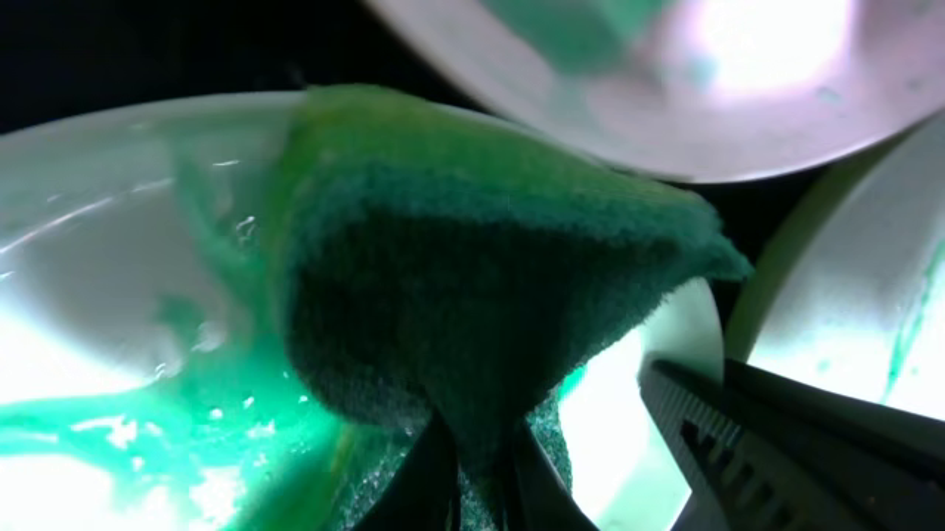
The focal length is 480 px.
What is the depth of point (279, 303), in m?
0.088
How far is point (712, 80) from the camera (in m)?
0.098
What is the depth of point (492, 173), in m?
0.088
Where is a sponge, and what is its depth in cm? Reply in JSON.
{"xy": [474, 255], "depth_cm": 9.1}
